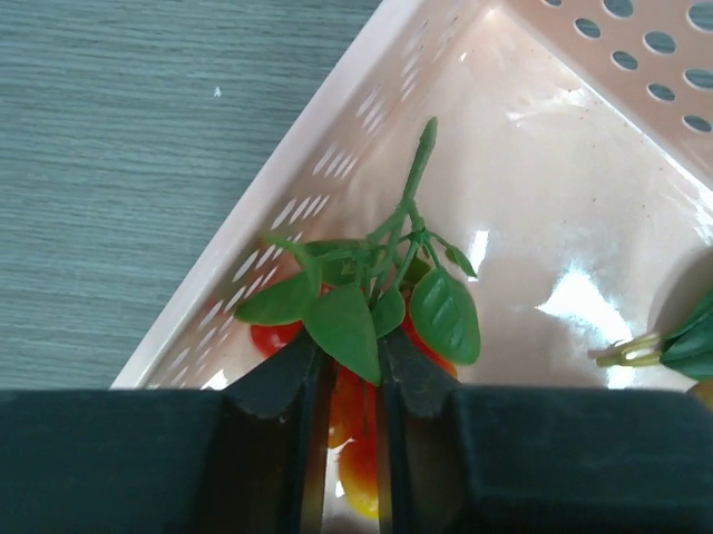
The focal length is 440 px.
Input: Checking: how far is the surface at 275,303 from my camera right now?
A: 0.208 metres B: 0.125 metres
Output: B
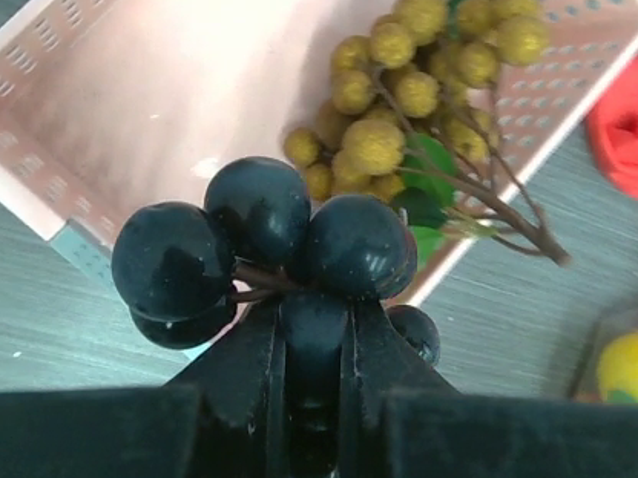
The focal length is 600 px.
Input: Checking: how far is the surface at 77,192 from my camera right now?
A: 0.285 metres B: 0.140 metres
Output: A
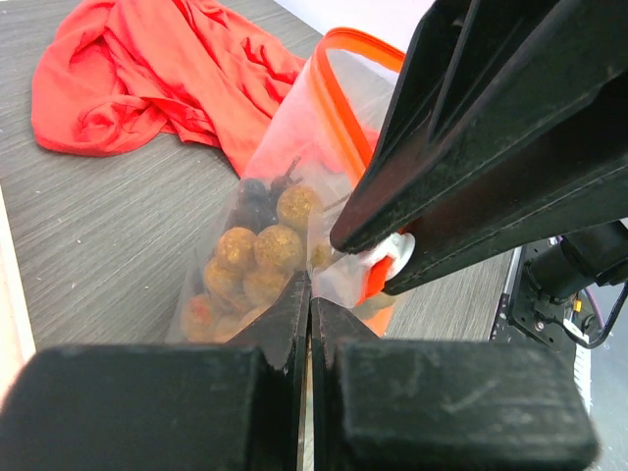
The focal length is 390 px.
Input: Checking: how far is the surface at 554,175 from my camera right now?
A: 0.082 metres B: 0.049 metres C: 0.029 metres D: 0.017 metres
Output: A
